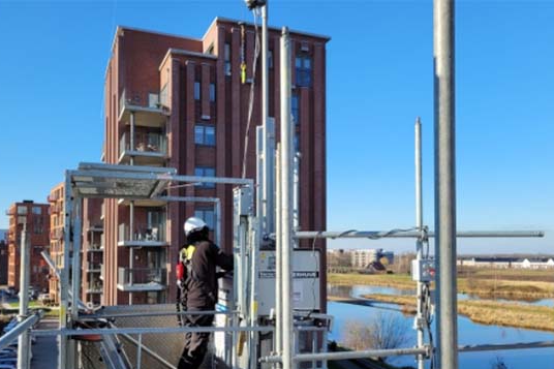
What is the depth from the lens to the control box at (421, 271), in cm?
401.6
